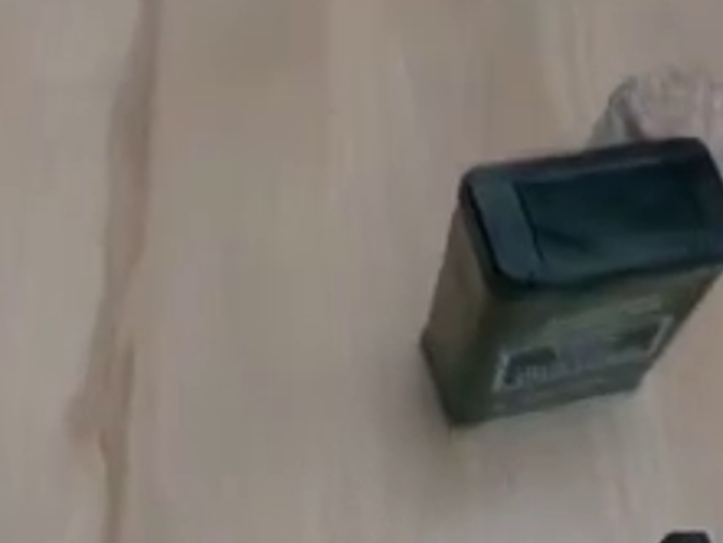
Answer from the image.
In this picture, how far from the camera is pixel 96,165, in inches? 12.3
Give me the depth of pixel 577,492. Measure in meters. 0.273
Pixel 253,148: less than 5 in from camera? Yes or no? No
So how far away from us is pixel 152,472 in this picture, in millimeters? 272
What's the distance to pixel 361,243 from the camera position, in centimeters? 30.5
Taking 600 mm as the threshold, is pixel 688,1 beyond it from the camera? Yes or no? No
